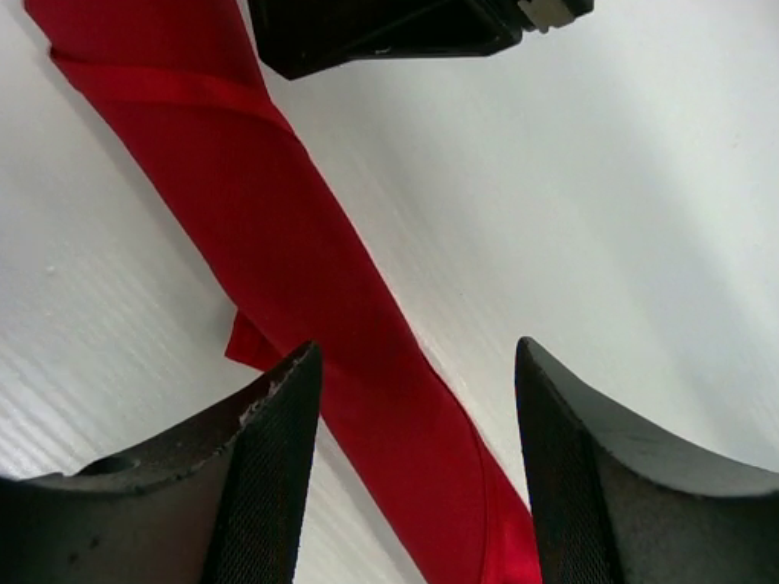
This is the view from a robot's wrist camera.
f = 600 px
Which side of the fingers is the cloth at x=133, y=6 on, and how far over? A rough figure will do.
left 8 centimeters

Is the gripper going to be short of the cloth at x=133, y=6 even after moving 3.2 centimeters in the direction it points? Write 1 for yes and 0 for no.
1

